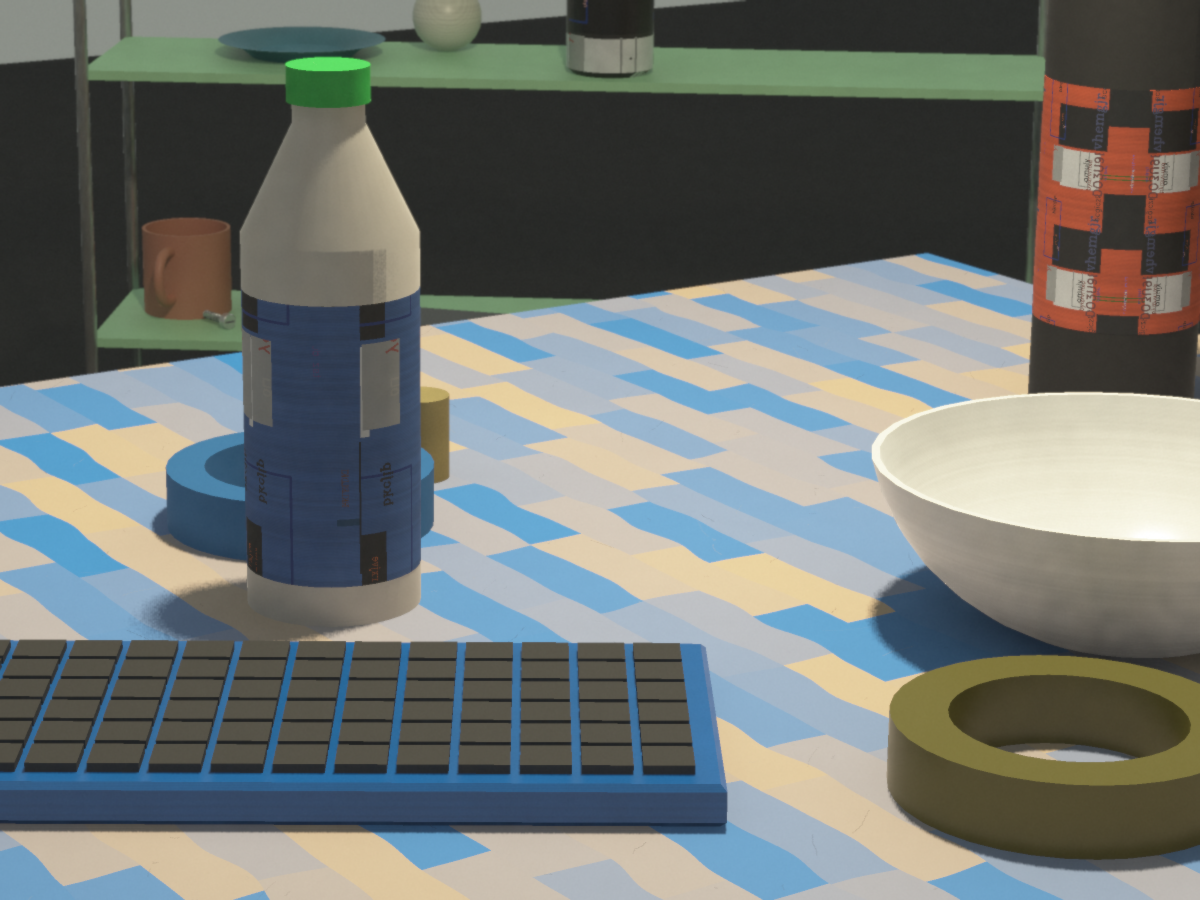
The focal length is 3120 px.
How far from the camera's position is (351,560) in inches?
44.26

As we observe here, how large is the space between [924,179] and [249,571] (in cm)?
400.6

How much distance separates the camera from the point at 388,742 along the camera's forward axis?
0.978 m

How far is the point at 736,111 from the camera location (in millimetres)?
5647

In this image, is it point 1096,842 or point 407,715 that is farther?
point 407,715

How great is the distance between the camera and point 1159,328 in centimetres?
139.9

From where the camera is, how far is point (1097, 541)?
1.046 m

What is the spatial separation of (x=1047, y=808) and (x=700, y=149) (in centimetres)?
440.0

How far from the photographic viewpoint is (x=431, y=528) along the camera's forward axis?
1.243m

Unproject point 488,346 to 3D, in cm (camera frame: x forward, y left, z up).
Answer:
(152.3, 5.4, 5.0)

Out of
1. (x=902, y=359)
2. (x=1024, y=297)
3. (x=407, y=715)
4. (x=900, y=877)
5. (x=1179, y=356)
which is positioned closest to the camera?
(x=900, y=877)

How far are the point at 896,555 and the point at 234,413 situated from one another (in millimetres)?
340

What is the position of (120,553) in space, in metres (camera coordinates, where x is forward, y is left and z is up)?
(1.208, 0.185, -0.040)

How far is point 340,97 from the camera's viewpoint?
3.589ft

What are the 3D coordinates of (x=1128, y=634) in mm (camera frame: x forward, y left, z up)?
(1077, -182, -64)

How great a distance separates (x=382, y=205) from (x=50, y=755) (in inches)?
9.69

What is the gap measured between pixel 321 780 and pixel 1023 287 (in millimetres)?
791

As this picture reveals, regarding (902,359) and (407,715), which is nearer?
(407,715)

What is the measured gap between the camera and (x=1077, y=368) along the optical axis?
1.408 metres

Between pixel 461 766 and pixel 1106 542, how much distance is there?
0.238 metres

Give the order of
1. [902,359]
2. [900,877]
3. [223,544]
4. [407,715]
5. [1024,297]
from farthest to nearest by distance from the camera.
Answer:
1. [1024,297]
2. [902,359]
3. [223,544]
4. [407,715]
5. [900,877]

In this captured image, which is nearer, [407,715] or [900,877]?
[900,877]

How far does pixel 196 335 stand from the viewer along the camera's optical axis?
2.965 meters
